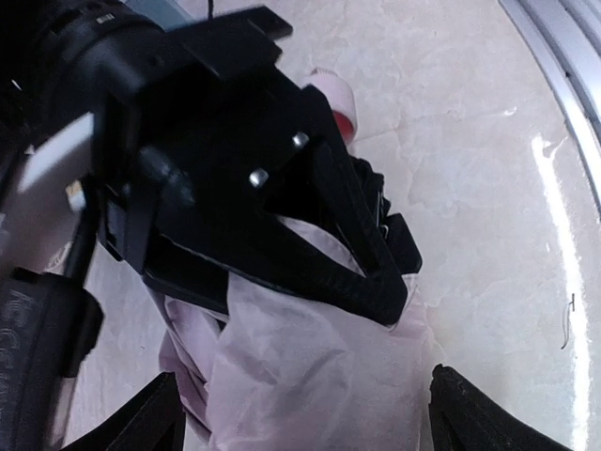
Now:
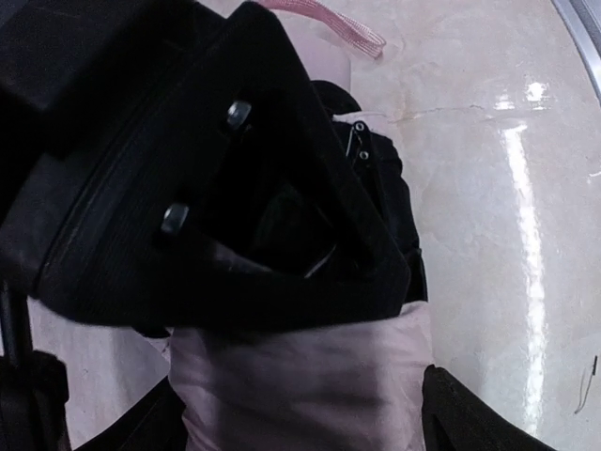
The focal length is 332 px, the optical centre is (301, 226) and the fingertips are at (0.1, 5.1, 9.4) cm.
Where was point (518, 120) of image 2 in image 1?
[485, 116]
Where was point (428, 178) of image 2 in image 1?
[417, 165]
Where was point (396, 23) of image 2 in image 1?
[395, 60]
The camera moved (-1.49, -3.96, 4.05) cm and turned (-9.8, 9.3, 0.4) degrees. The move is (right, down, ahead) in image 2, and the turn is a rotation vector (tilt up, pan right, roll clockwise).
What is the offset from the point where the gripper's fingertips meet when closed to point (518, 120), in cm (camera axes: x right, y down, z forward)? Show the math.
Same point in image 1: (485, 116)
Lens distortion: too large to triangulate
Depth by eye ≈ 10.4 cm
Right of the camera ≈ 8.3 cm
Down from the camera ≈ -4.0 cm
From the fingertips = (right, down, depth) - fingertips = (8.3, -4.0, 10.4) - (0.1, 5.1, 9.4) = (8.2, -9.1, 1.0) cm
Between the fingers? no
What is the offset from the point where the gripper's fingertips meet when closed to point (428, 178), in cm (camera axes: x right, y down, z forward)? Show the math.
Same point in image 1: (417, 165)
Lens distortion: small
Corrected for the turn = (417, 165) rotated by (9.8, -9.3, -0.4) degrees = (362, 107)
Disparity in y = 107 - 178 = -71 px
Pixels from centre = 107 - 226 = -119 px
Depth = (focal length · move down - pixels from centre · move ahead) / disparity = (332 · (-3.96) - (-119) · 4.05) / (-71) = (-1314.72 - (-481.95)) / (-71) = -832.77 / (-71) = 11.7 cm
Right of the camera ≈ 4.7 cm
Down from the camera ≈ -1.8 cm
From the fingertips = (right, down, depth) - fingertips = (4.7, -1.8, 11.7) - (0.1, 5.1, 9.4) = (4.6, -6.9, 2.3) cm
Between the fingers? no
